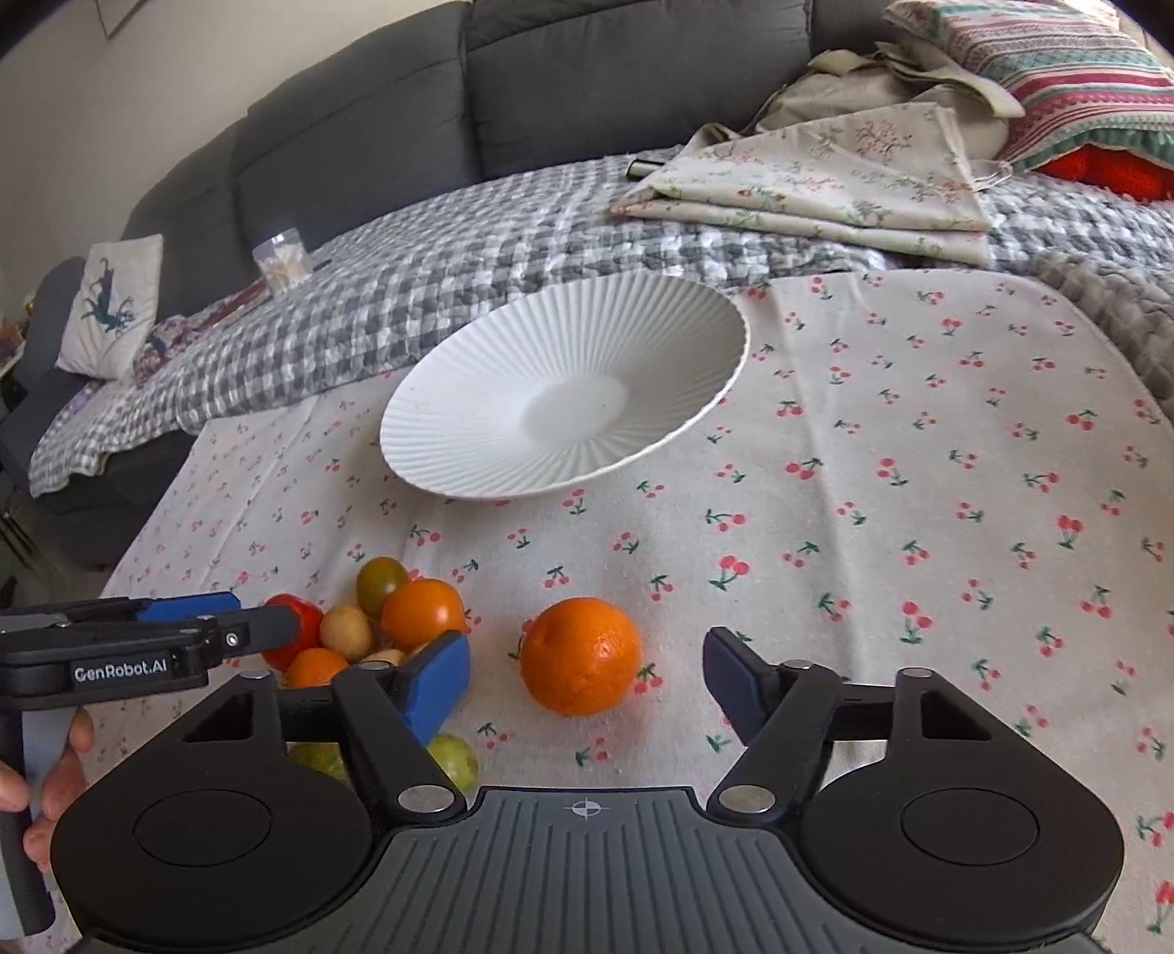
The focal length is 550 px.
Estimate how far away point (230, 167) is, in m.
0.87
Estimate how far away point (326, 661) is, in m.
0.21
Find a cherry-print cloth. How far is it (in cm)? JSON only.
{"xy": [931, 468], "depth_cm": 21.6}
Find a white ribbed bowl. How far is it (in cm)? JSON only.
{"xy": [577, 379], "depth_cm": 34.4}
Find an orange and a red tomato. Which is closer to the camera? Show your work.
Orange: pixel (580, 650), depth: about 17.6 cm
Red tomato: pixel (307, 614), depth: about 23.3 cm
Comparison: 17.6 < 23.3
Closer to the camera: orange
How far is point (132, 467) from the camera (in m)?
0.61
